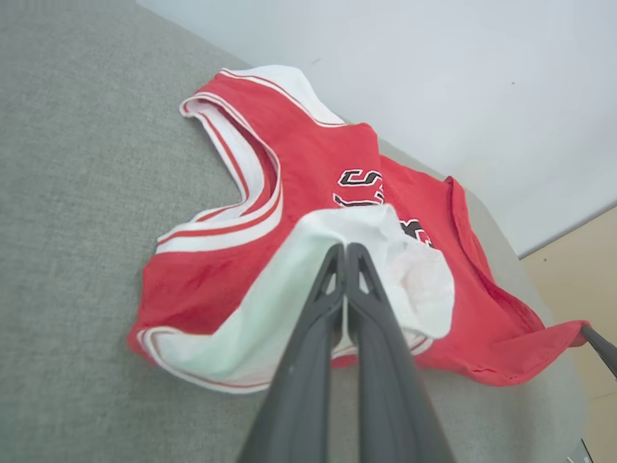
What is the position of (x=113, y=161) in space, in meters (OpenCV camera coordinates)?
(-0.114, -0.041, 0.194)

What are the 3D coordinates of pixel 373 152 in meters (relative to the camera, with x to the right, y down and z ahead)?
(0.072, -0.088, 0.342)

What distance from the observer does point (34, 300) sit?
0.458 feet

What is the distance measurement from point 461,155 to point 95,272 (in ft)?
2.76

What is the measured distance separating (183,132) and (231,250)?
104mm

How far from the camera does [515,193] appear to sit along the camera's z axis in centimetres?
95.7

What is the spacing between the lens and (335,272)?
0.301 ft

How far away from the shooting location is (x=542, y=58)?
2.002ft

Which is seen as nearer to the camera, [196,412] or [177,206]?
[196,412]

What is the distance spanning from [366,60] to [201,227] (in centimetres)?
52.0

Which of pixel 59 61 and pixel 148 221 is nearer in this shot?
pixel 148 221

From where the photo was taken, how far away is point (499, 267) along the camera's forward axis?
47.0 centimetres

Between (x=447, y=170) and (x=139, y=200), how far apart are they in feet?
2.65

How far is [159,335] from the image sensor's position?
0.15 m

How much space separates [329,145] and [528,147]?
0.76m

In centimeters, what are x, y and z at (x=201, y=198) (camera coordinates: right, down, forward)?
(-7.0, -2.2, 21.4)

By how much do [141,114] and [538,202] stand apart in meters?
1.22

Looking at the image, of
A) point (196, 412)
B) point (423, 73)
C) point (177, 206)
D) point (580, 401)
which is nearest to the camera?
point (196, 412)

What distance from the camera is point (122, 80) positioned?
236mm

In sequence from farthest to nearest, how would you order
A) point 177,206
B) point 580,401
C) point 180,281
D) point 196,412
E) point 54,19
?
point 580,401, point 54,19, point 177,206, point 180,281, point 196,412

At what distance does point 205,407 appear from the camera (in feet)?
0.51

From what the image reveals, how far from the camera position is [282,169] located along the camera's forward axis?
267mm
